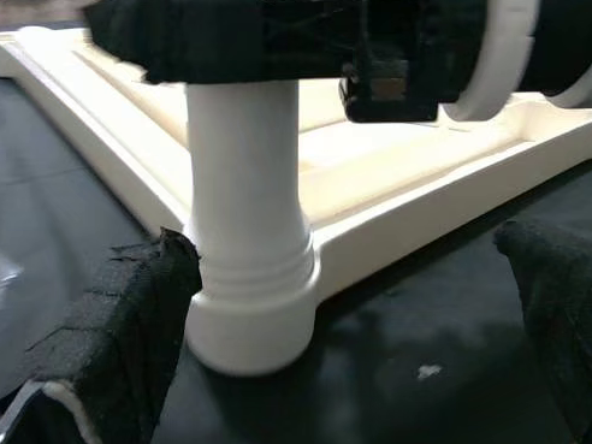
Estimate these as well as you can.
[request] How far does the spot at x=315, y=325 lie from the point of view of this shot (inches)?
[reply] The spot at x=315, y=325 sits about 8.2 inches away.
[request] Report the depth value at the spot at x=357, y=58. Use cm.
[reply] It's roughly 11.1 centimetres from the lens.
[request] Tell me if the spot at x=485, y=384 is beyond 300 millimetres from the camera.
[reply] no
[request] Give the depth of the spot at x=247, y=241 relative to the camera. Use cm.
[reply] 15.8 centimetres, roughly.
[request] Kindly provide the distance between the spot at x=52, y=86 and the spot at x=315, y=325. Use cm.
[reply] approx 29.8 centimetres
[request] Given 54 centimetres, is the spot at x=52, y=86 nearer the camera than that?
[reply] yes
